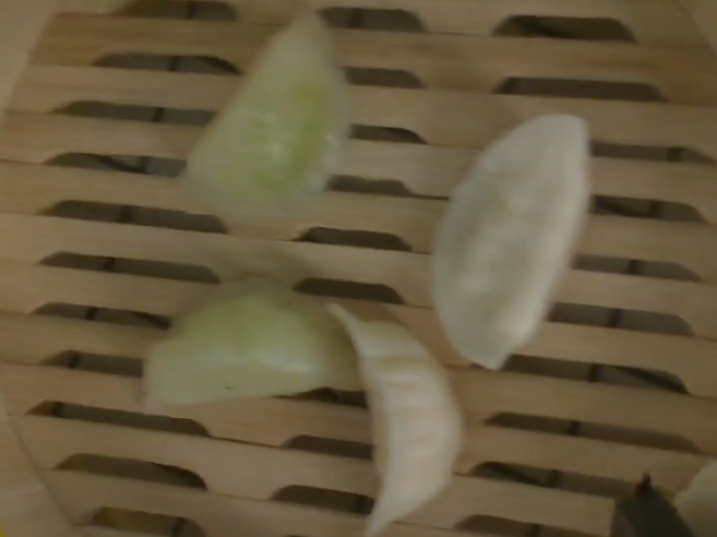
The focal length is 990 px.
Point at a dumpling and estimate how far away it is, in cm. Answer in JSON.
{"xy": [515, 213], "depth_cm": 23.5}
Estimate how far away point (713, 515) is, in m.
0.108
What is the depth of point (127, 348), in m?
0.273
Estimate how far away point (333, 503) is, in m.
0.266
